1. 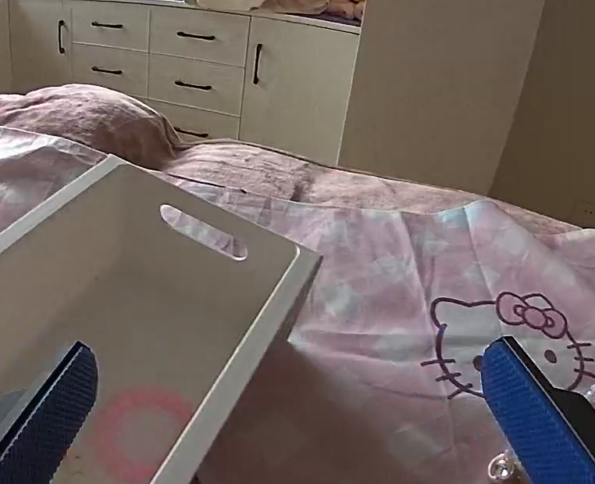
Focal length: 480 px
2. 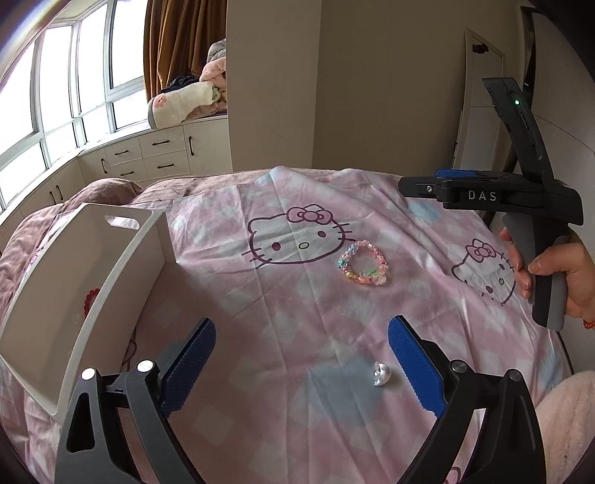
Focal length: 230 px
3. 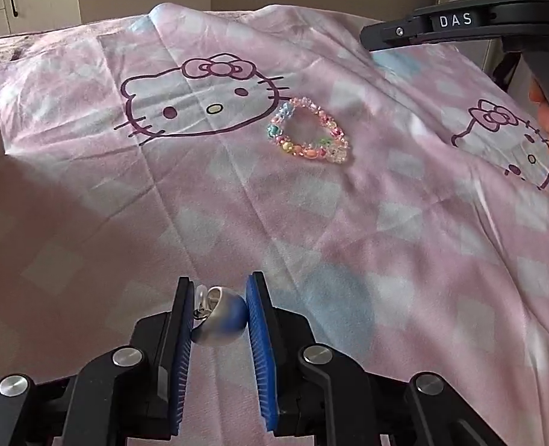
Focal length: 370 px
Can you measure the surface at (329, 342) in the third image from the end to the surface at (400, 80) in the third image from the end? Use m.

0.779 m

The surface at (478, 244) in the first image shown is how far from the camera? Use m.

0.515 m

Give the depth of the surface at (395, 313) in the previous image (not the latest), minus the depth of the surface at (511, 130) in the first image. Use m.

-0.769 m

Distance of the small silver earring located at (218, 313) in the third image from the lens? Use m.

0.106 m

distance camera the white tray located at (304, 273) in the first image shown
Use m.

0.324 m

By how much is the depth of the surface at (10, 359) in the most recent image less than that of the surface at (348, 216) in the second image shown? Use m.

0.227 m

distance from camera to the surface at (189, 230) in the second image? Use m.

0.370 m

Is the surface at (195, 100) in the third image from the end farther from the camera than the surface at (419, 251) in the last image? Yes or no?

yes

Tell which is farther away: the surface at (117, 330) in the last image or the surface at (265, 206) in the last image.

the surface at (265, 206) in the last image

